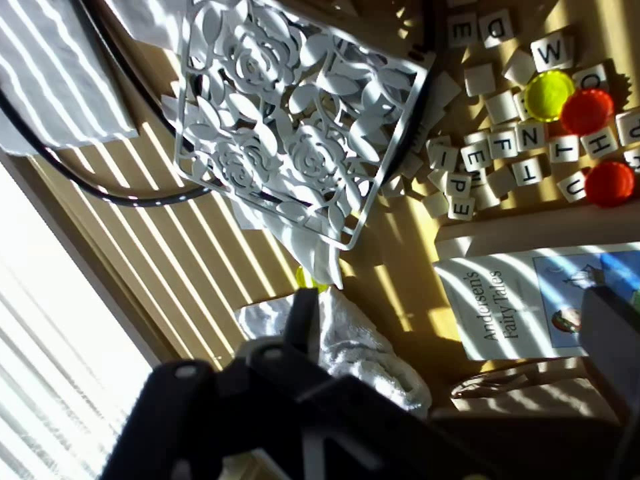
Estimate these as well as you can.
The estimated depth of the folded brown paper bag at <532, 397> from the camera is 416 mm.
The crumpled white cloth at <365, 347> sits 471 mm from the camera.
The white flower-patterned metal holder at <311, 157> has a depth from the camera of 352 mm.
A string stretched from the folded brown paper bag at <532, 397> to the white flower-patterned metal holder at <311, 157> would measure 284 mm.
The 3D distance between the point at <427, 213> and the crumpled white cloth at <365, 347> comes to 154 mm.
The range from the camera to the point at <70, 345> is 626 mm.
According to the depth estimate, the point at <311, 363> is 112 mm from the camera.
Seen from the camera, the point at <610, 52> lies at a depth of 293 mm.
